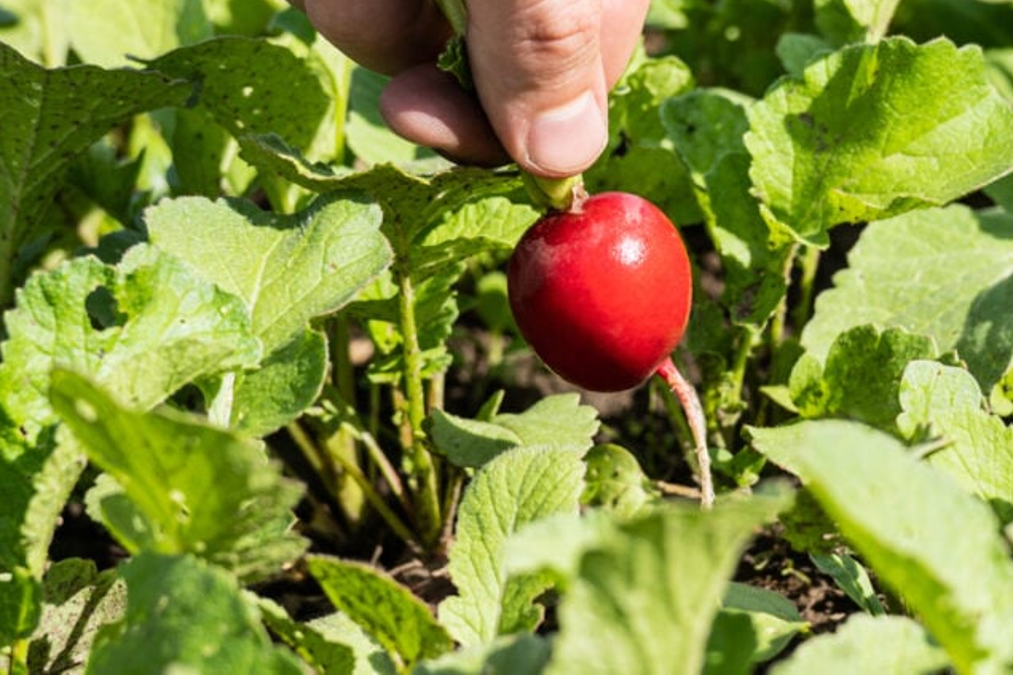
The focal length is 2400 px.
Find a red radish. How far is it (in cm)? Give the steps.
Position in the image: (608, 302)
Edges: (560, 213), (710, 500)
Apparent span = √((710 - 560)² + (500 - 213)²) = 324 px
Physical span ≈ 5.3 cm
Distance from the camera = focal length × physical span / apparent span = 2400 × 5.3 / 324 = 39.3 cm
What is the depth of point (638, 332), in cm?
39.5
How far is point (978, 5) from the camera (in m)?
0.552
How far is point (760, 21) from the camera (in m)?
0.559
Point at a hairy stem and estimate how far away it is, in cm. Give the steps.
Position in the image: (417, 415)
Edges: (401, 272), (431, 543)
Apparent span = √((431 - 401)² + (543 - 272)²) = 273 px
Physical span ≈ 4.8 cm
Distance from the camera = focal length × physical span / apparent span = 2400 × 4.8 / 273 = 42.2 cm
